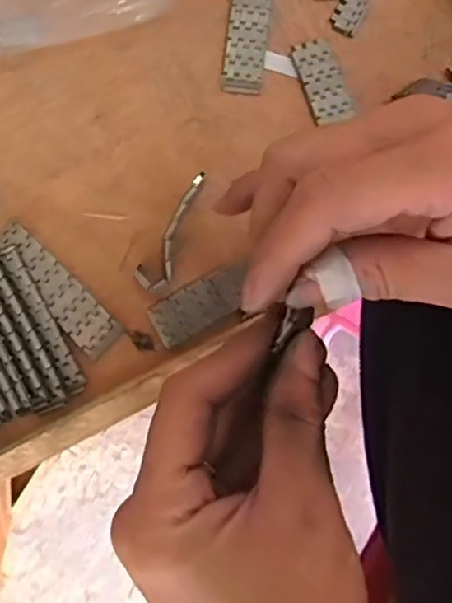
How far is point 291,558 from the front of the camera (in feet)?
0.658

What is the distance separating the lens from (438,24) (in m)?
0.346

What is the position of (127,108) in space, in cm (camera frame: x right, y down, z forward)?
(-5.2, -10.3, 32.4)

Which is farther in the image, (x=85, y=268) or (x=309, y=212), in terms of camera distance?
(x=85, y=268)

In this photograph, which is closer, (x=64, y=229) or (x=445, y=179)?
(x=445, y=179)

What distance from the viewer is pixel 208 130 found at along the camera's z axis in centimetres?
33.1

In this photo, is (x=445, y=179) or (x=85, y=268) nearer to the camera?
(x=445, y=179)

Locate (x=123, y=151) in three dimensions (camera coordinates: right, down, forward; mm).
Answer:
(-53, -79, 324)

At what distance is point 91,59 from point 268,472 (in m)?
0.222

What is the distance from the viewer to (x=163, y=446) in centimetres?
20.0

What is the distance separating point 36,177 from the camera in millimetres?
317

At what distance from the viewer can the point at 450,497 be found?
424mm

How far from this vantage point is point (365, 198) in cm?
18.1

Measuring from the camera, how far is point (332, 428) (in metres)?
0.685

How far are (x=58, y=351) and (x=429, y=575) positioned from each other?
0.236 meters

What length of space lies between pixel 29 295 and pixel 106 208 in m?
0.058

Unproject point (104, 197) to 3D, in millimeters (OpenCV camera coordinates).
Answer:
(-63, -54, 323)

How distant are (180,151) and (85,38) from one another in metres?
0.082

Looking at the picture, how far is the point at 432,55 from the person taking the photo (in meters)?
0.345

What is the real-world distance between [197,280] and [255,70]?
4.55 inches

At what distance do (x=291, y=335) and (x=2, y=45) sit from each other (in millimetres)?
215
